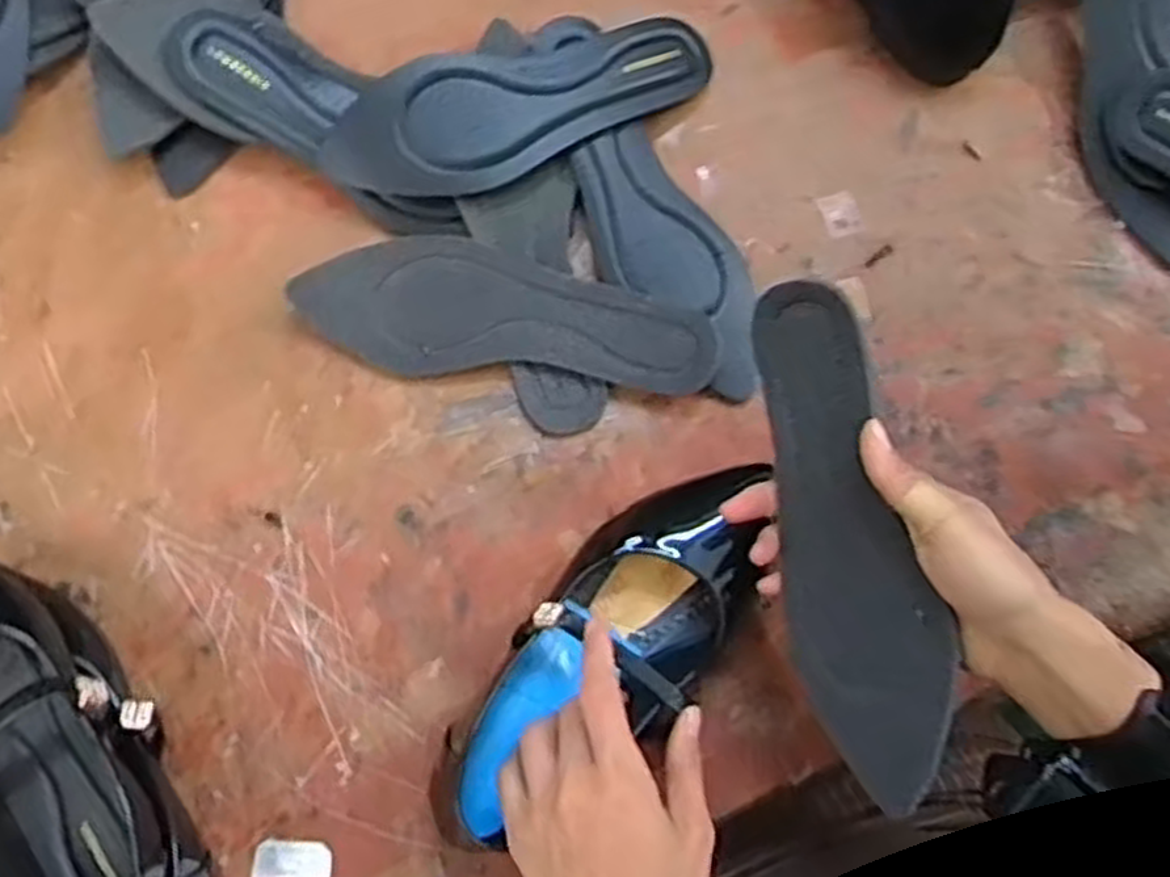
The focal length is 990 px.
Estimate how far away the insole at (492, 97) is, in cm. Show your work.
Opposite edges: (320, 152), (710, 75)
Real size ≈ 22.7 cm
Apparent size = √((710 − 320)² + (152 − 75)²) = 398 px
Depth = focal length × real size ÷ apparent size = 990 × 22.7 ÷ 398 = 56.5 cm
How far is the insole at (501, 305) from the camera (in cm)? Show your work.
Opposite edges: (287, 296), (712, 327)
Real size ≈ 23.8 cm
Apparent size = √((712 − 287)² + (327 − 296)²) = 426 px
Depth = focal length × real size ÷ apparent size = 990 × 23.8 ÷ 426 = 55.3 cm
